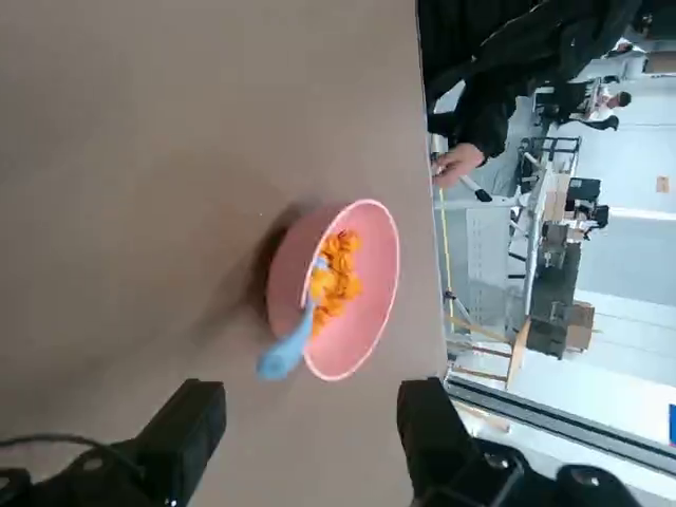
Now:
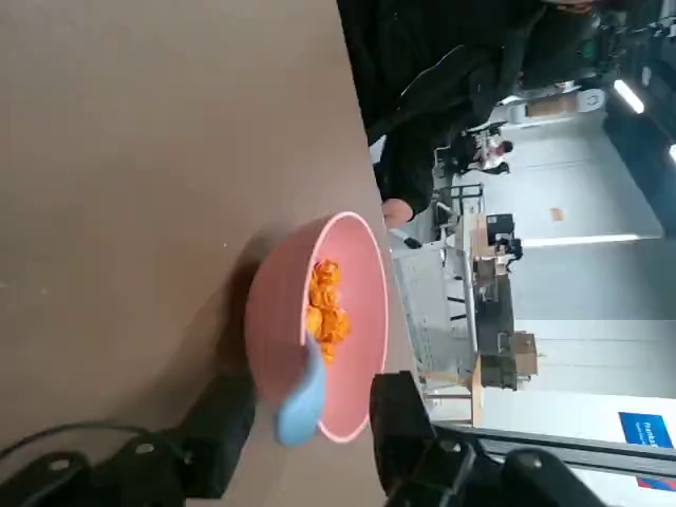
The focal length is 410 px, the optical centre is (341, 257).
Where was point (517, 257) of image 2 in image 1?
[600, 224]
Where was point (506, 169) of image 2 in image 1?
[614, 125]
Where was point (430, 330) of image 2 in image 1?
[483, 284]
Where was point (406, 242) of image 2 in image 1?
[476, 193]
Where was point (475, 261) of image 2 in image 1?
[546, 225]
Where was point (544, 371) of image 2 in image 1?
[597, 347]
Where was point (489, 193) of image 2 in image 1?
[586, 150]
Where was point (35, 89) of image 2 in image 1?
[124, 108]
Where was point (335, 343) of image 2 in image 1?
[345, 299]
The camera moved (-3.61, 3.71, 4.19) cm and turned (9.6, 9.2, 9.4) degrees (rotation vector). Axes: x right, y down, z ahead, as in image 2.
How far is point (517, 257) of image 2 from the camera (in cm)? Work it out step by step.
Same point in image 1: (600, 224)
Lens distortion: small
Corrected for the turn = (600, 224) rotated by (-9.6, -9.2, -9.4) degrees = (512, 259)
Disparity in x = 512 - 517 = -5 px, too small to triangulate
Depth by eye ≈ 488.2 cm
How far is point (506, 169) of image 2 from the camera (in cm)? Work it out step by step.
Same point in image 1: (614, 125)
Lens distortion: small
Corrected for the turn = (614, 125) rotated by (-9.6, -9.2, -9.4) degrees = (502, 173)
Disparity in x = 502 - 506 = -4 px, too small to triangulate
Depth by eye ≈ 735.6 cm
